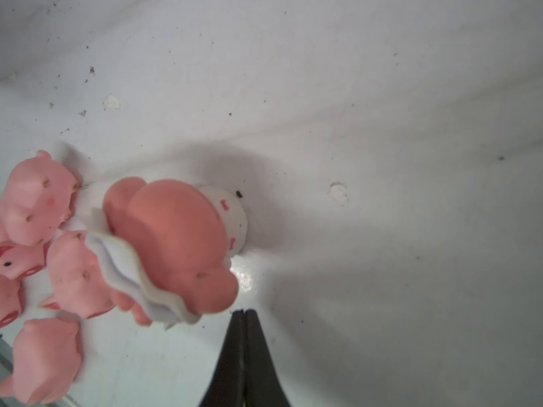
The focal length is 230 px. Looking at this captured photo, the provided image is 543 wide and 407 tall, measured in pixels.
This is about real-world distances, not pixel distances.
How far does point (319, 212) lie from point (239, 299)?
57mm

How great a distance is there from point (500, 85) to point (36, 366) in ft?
0.818

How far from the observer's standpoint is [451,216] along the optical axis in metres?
0.101

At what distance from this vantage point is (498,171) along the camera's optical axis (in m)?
0.098

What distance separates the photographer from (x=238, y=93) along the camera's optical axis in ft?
0.366

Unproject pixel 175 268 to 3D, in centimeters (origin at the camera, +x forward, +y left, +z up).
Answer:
(6.5, 2.9, -1.8)

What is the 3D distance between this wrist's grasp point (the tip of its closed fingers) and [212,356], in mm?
42

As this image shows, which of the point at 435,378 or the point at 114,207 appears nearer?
the point at 114,207

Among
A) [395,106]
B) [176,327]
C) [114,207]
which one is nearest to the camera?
[114,207]

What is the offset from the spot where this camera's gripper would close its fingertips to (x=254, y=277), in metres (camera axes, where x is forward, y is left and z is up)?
(0.019, -0.004, 0.012)

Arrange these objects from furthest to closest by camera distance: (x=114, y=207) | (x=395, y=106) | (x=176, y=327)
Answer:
1. (x=176, y=327)
2. (x=395, y=106)
3. (x=114, y=207)

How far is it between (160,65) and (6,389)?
189mm

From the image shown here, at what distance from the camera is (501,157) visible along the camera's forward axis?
98 millimetres

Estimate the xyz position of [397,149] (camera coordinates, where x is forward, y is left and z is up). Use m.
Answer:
(0.103, -0.052, 0.022)

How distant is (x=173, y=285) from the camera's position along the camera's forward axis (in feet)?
0.213

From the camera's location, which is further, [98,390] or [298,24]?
[98,390]

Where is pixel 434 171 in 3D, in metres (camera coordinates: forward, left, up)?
(0.101, -0.065, 0.012)

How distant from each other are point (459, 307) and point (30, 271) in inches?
8.94

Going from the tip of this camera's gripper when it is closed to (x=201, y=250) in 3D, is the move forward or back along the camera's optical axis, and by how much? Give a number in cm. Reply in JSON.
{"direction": "back", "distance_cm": 2.7}

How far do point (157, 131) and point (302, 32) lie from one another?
0.088 metres

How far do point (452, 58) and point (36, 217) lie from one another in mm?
210

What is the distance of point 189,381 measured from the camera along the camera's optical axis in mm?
123

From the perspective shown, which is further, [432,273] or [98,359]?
[98,359]

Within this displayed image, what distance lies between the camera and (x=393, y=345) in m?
0.106

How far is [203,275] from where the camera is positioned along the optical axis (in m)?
0.070

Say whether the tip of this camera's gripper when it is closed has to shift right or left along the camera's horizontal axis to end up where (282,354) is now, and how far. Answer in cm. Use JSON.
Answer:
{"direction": "right", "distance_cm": 1.8}

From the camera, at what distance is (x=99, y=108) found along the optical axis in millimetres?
125
